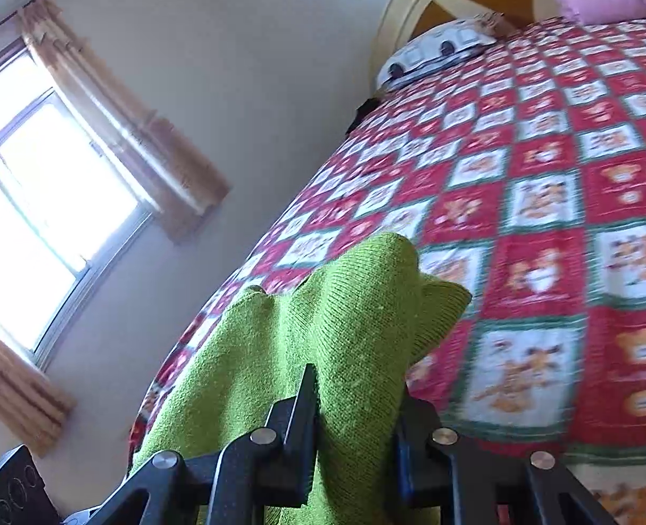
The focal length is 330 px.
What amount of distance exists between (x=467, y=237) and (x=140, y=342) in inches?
58.57

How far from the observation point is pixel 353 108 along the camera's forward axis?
6.216 ft

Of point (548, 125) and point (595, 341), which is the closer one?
point (595, 341)

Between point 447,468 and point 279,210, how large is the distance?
176.9 cm

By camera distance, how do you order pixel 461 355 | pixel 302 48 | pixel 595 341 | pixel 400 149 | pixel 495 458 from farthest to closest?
pixel 302 48 → pixel 400 149 → pixel 461 355 → pixel 595 341 → pixel 495 458

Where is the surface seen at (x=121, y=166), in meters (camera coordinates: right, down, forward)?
(-0.972, -0.472, 1.312)

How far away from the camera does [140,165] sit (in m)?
1.346

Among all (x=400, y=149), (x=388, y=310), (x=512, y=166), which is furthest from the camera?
(x=400, y=149)

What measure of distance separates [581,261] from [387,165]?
48.5cm

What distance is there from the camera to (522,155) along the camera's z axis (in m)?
0.347

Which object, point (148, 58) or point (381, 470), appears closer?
point (381, 470)

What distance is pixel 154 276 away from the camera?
1.426 meters

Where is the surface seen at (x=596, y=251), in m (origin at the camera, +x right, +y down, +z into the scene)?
(0.214, -0.014, 0.192)

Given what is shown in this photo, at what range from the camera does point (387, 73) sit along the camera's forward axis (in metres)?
1.314

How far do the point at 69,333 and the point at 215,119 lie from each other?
1298 mm

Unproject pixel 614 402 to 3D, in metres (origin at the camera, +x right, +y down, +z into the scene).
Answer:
(0.163, 0.076, 0.116)

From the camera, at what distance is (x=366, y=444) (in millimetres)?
80

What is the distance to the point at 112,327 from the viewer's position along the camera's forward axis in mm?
1270

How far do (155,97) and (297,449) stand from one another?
72.05 inches

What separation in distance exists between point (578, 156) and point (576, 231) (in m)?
0.129

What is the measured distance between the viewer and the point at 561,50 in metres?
0.539

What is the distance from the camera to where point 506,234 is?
27.8 centimetres

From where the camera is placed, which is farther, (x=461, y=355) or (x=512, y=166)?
(x=512, y=166)
